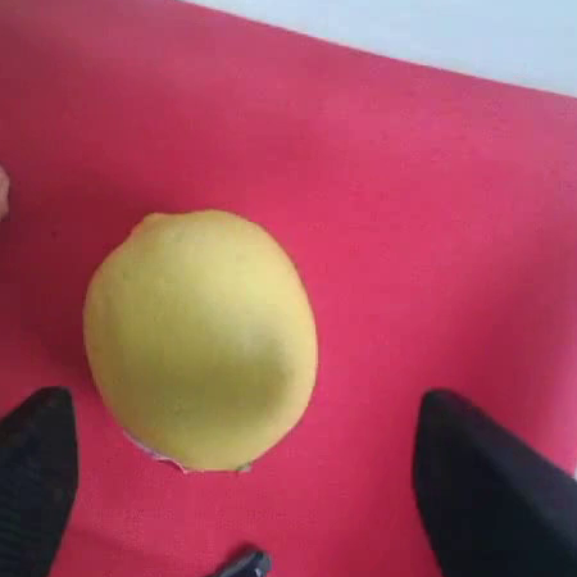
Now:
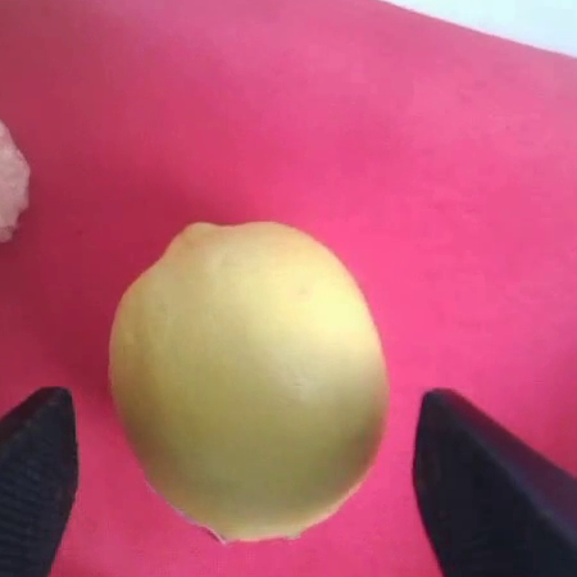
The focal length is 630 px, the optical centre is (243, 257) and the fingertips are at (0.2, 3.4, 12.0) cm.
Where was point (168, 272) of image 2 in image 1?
[129, 250]
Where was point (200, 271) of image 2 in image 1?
[155, 246]
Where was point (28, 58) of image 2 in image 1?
[7, 88]
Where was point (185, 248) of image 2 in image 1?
[143, 231]
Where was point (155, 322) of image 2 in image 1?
[121, 288]
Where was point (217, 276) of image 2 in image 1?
[169, 249]
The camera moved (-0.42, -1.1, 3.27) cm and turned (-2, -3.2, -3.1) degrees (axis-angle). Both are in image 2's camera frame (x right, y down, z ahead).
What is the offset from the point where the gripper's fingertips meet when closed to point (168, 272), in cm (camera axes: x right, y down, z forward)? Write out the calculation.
In image 1: (129, 250)
Lens distortion: small
Corrected for the turn = (129, 250) rotated by (2, 3.2, 3.1) degrees = (166, 223)
Shift in y = 223 - 272 = -49 px
Pixels from centre = 223 - 257 = -34 px
Depth = (focal length × move down - pixels from centre × move ahead) / shift = (630 × (-1.1) - (-34) × 3.27) / (-49) = (-693 - (-111.18)) / (-49) = -581.82 / (-49) = 11.9 cm
Right of the camera = (x - centre x) × depth / focal length = (168 - 243) × 11.9 / 630 = -1.4 cm
Down from the camera = (y - centre y) × depth / focal length = (272 - 257) × 11.9 / 630 = 0.3 cm
From the fingertips = (right, down, depth) - fingertips = (-1.4, 0.3, 11.9) - (0.2, 3.4, 12.0) = (-1.6, -3.1, -0.1) cm
Between the fingers? no
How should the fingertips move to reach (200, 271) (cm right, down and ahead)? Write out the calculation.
In image 1: (155, 246)
Lens distortion: small
Corrected for the turn = (155, 246) rotated by (2, 3.2, 3.1) degrees = (192, 220)
Shift in y = 220 - 271 = -51 px
Pixels from centre = 220 - 257 = -37 px
Depth = (focal length × move down - pixels from centre × move ahead) / shift = (630 × (-1.1) - (-37) × 3.27) / (-51) = (-693 - (-120.99)) / (-51) = -572.01 / (-51) = 11.2 cm
Right of the camera = (x - centre x) × depth / focal length = (200 - 243) × 11.2 / 630 = -0.8 cm
Down from the camera = (y - centre y) × depth / focal length = (271 - 257) × 11.2 / 630 = 0.2 cm
From the fingertips = (right, down, depth) - fingertips = (-0.8, 0.2, 11.2) - (0.2, 3.4, 12.0) = (-1.0, -3.2, -0.8) cm
Between the fingers? no
